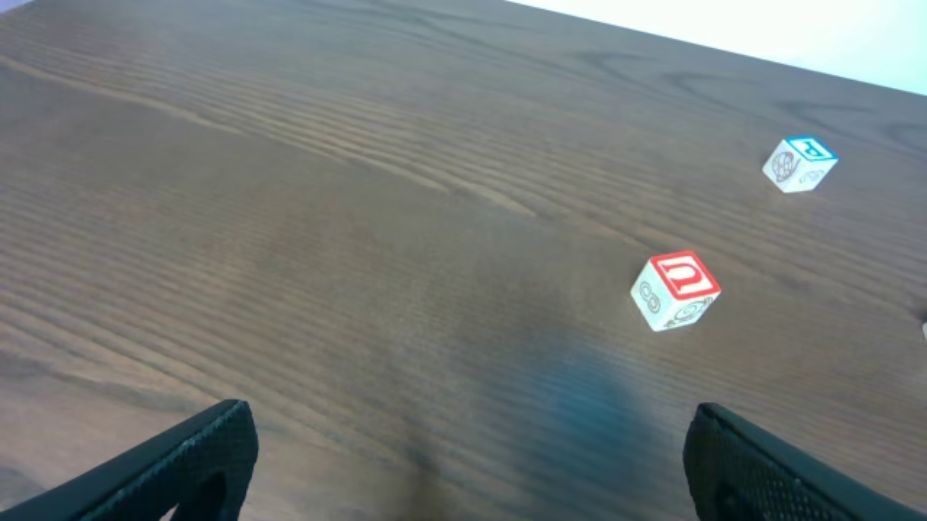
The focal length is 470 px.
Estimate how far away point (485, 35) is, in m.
0.485
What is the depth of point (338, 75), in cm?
40.7
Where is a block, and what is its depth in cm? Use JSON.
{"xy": [677, 288], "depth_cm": 24.9}
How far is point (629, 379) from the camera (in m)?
0.242
